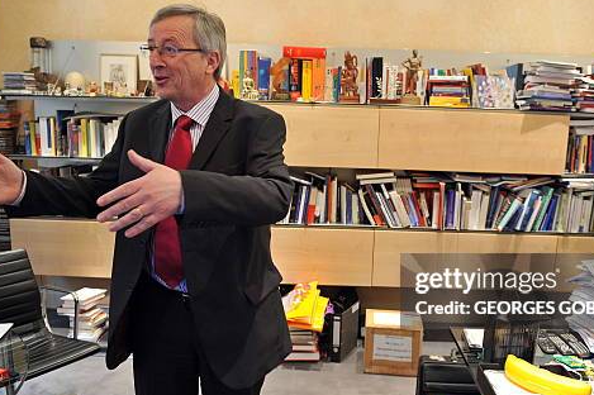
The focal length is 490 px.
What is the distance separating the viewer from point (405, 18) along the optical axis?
129 inches

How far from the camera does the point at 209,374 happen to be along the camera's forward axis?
142cm

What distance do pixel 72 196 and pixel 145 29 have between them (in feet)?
7.73

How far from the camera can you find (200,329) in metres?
1.33

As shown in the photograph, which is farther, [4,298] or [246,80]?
[246,80]

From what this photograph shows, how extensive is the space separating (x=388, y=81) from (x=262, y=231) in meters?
1.96

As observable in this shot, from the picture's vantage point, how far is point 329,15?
3.32 metres

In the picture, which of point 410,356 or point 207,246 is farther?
point 410,356

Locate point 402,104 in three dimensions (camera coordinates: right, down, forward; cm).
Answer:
(66, -59, 304)

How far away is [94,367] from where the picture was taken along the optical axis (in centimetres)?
294

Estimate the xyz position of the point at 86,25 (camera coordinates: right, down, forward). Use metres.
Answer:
(-1.43, -1.18, 3.47)

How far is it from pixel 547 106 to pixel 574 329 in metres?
1.87

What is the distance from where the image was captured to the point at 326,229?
3.14 meters

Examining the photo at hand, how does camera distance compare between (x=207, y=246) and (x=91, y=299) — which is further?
(x=91, y=299)

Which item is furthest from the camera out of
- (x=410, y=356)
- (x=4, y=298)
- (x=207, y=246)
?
(x=410, y=356)

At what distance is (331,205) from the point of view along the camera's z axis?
3.21m

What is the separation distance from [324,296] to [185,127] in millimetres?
2285

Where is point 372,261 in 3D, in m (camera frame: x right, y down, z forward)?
(0.49, 0.41, 3.12)

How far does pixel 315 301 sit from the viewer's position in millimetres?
3047

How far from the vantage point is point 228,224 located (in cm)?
103

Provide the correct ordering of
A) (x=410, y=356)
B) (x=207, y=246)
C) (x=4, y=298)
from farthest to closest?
(x=410, y=356), (x=4, y=298), (x=207, y=246)

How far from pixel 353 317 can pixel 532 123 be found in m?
1.67

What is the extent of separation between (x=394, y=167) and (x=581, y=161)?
4.04 feet
